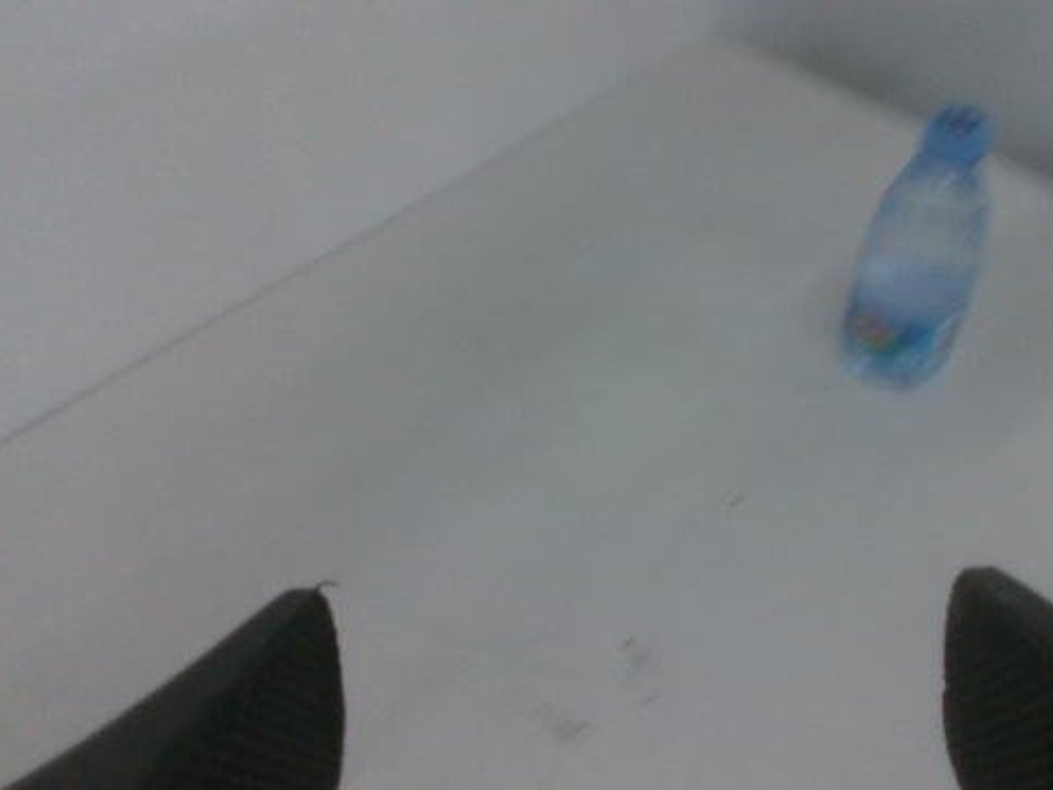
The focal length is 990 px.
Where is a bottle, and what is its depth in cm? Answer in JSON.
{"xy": [922, 251], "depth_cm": 51.2}
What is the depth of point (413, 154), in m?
0.712
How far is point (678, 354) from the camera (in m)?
0.620
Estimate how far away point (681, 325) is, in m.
0.638
